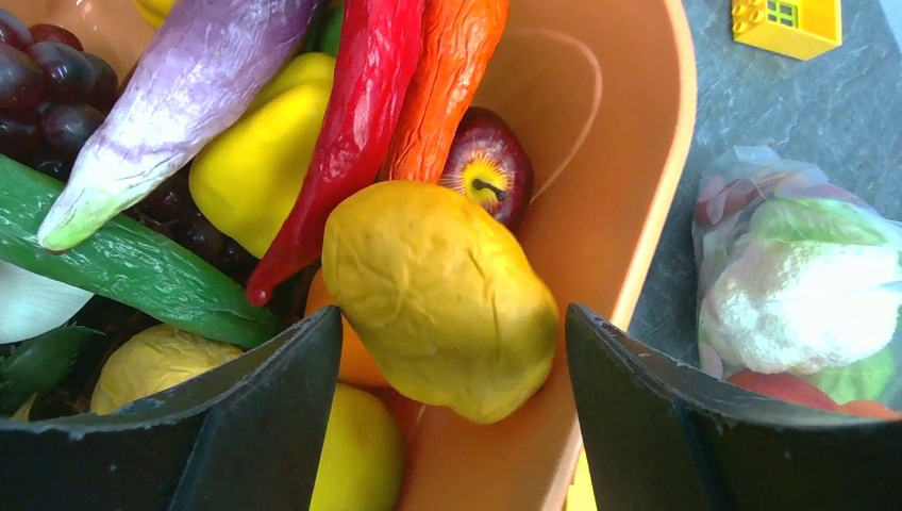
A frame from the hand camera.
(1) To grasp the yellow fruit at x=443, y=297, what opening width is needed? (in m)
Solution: About 0.058 meters.
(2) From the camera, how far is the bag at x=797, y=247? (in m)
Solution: About 0.229 meters.
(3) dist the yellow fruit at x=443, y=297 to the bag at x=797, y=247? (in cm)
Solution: About 19.9 centimeters.
